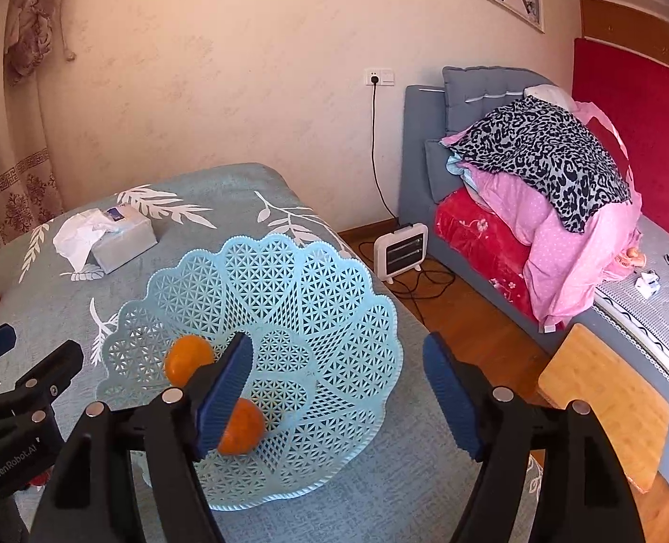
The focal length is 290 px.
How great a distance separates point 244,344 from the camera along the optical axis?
104mm

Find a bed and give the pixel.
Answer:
[661,331]

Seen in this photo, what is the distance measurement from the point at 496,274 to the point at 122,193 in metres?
1.315

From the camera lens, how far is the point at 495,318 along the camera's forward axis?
117.0 centimetres

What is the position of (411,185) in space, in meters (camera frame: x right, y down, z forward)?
(0.417, -0.468, 1.504)

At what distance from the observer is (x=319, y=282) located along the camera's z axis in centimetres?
24.0

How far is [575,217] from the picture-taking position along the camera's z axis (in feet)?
2.427

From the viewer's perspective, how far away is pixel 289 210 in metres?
0.414

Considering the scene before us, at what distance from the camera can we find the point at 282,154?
1.213m

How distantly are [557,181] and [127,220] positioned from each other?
3.929ft

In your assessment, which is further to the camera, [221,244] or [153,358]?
[221,244]

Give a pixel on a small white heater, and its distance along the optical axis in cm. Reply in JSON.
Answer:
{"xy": [400, 251], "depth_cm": 134.5}

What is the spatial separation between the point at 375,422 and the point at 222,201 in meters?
0.419

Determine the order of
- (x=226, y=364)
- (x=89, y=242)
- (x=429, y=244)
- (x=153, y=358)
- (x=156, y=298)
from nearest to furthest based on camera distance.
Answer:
(x=226, y=364), (x=153, y=358), (x=156, y=298), (x=89, y=242), (x=429, y=244)

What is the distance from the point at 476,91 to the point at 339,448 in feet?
5.291

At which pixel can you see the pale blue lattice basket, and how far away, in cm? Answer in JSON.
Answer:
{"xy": [320, 293], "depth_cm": 23.9}

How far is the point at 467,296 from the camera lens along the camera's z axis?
129.3cm

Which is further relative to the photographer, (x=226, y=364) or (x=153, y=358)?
(x=153, y=358)

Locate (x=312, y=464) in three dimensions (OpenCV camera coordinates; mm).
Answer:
(-12, 103, 131)

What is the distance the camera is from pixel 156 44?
2.262 feet
